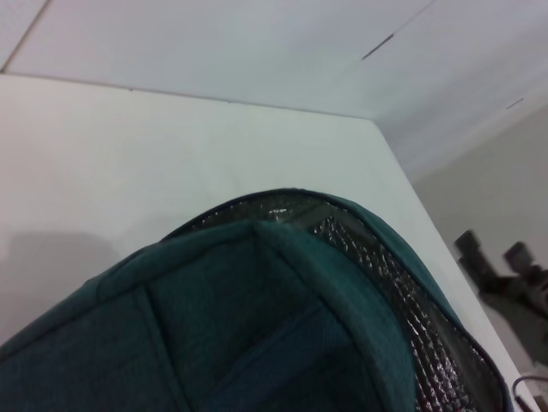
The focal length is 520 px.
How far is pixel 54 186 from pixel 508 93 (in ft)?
3.301

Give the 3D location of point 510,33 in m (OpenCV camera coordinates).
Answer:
(0.335, -0.245, 0.753)

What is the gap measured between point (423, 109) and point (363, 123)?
0.520ft

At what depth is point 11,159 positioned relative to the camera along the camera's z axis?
34.3 cm

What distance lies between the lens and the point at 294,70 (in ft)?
1.867

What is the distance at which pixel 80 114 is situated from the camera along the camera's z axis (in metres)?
0.407

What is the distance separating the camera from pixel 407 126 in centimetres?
100.2

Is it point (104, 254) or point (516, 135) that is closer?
point (104, 254)

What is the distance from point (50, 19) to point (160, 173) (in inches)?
5.68

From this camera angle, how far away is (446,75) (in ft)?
2.661

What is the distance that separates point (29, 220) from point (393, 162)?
63.9 centimetres

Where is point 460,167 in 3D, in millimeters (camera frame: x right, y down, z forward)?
(569, -118, 1613)

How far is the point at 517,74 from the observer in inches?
39.02

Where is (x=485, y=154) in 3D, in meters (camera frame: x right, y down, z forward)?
(0.627, -0.153, 1.570)

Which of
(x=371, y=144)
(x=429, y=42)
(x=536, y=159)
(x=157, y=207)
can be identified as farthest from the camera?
(x=536, y=159)

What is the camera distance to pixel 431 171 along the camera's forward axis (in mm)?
1633

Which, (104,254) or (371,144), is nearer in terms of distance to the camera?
(104,254)

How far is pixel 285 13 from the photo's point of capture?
0.457 metres

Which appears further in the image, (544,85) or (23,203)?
(544,85)

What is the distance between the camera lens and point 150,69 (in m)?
0.447

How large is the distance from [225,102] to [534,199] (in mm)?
1250

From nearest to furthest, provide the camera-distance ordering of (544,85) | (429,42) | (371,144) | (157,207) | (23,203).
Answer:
(23,203), (157,207), (429,42), (371,144), (544,85)

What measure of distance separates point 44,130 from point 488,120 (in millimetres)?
1153
